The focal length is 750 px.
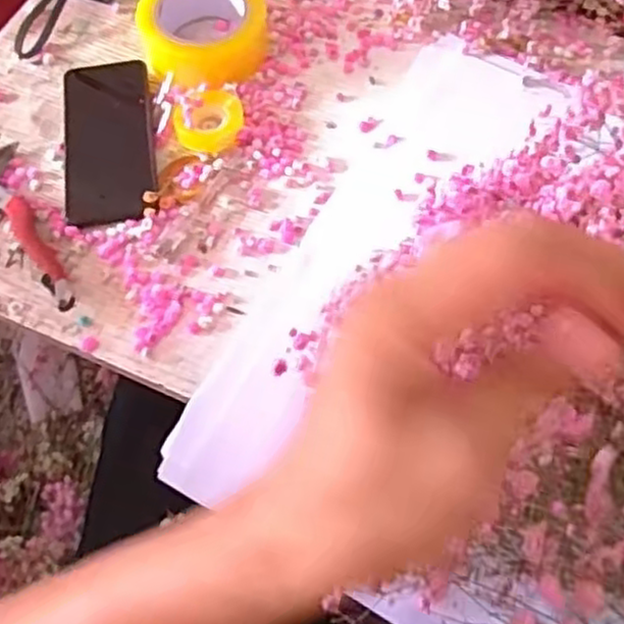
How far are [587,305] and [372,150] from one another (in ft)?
1.479

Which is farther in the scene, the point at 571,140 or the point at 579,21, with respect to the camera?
the point at 579,21

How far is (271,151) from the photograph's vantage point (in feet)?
2.078

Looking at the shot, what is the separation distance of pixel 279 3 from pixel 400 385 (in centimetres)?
60.5

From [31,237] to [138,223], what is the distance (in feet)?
0.274

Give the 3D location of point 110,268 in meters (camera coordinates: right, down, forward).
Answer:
(-0.158, -0.036, 0.589)

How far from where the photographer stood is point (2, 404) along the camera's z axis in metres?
1.190

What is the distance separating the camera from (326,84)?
0.674 meters

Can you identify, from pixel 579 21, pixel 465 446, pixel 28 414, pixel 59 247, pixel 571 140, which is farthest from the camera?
pixel 28 414

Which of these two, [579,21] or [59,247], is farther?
[579,21]

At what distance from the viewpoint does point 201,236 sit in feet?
1.978

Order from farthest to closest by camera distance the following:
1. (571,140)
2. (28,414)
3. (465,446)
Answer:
(28,414)
(571,140)
(465,446)

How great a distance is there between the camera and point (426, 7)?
68.4cm

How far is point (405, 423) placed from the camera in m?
0.205

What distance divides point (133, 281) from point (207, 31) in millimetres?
283

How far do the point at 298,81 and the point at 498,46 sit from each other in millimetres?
191

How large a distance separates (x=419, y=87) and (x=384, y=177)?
0.110 m

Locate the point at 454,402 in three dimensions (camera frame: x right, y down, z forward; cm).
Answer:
(3.8, 2.3, 20.5)

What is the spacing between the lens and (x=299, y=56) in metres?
0.688

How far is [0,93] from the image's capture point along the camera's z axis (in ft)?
2.196

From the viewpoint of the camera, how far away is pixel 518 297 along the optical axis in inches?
8.09

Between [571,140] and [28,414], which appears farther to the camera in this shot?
[28,414]

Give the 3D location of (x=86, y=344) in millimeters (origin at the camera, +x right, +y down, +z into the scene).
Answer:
(-169, 22, 567)
